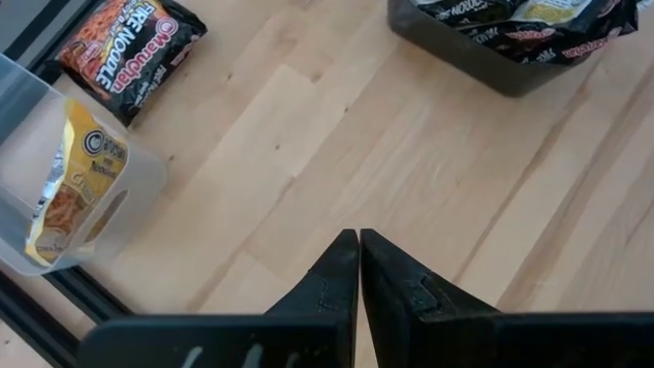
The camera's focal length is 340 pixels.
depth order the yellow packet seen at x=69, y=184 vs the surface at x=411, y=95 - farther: The surface at x=411, y=95
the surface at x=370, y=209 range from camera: 34.5 cm
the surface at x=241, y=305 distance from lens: 33.7 cm
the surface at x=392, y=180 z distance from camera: 34.8 cm
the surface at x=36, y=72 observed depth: 37.7 cm
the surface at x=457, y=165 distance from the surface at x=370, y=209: 10.1 cm
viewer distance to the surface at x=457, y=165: 34.6 cm
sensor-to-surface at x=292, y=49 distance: 38.1 cm
